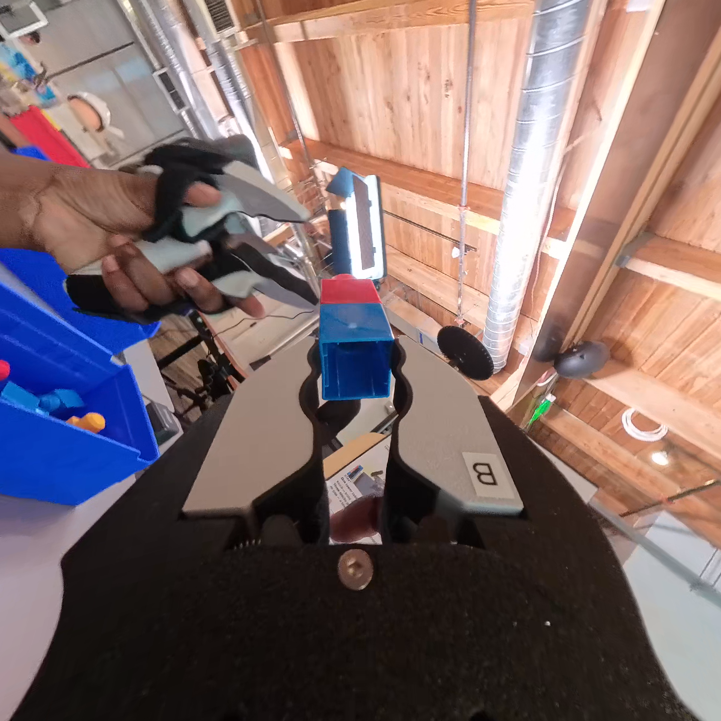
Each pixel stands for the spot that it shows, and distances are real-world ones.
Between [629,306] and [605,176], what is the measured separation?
177.9 centimetres

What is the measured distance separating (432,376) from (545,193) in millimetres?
2127

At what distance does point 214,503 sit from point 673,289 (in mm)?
3098

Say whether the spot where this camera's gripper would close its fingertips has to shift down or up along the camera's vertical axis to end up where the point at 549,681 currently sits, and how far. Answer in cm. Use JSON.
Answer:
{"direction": "down", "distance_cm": 5.1}

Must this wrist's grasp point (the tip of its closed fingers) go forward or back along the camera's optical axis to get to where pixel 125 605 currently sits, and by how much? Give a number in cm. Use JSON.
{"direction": "back", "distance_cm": 9.6}

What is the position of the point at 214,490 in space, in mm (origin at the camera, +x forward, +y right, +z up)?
(66, -32, -28)

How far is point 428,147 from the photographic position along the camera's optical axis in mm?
2991

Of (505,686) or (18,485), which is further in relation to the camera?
(18,485)

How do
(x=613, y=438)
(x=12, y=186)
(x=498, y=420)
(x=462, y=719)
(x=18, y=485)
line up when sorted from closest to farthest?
1. (x=462, y=719)
2. (x=498, y=420)
3. (x=12, y=186)
4. (x=18, y=485)
5. (x=613, y=438)

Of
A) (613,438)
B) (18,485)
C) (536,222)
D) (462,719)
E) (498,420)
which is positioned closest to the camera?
(462,719)

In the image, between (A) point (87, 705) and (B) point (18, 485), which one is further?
(B) point (18, 485)

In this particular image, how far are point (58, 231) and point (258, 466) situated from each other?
22.3 centimetres

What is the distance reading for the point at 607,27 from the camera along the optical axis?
160.0cm

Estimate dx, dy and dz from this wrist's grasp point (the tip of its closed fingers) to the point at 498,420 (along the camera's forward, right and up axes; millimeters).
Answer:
(-59, 41, -25)

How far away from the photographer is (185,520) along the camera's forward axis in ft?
0.198

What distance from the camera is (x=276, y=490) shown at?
66 mm

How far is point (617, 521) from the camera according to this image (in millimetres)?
3518

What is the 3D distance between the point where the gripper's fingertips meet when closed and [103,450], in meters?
0.362

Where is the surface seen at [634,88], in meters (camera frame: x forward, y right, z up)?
(0.953, 0.865, 0.858)

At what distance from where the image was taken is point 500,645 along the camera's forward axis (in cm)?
4.2

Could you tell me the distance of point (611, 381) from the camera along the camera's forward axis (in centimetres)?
274.9

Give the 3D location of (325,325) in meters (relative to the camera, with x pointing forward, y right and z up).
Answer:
(0.133, -0.015, 0.015)

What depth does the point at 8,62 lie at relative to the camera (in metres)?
1.550

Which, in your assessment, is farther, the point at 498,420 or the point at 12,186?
the point at 12,186

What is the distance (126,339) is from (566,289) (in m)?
2.048

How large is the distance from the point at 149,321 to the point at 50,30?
305.41 inches

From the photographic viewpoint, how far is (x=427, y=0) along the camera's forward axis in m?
1.869
